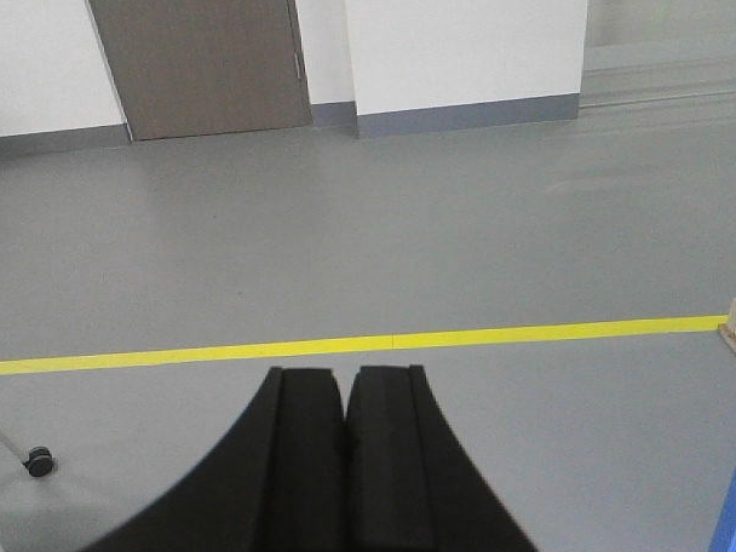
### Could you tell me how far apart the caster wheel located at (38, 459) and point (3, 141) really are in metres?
2.37 m

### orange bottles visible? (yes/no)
no

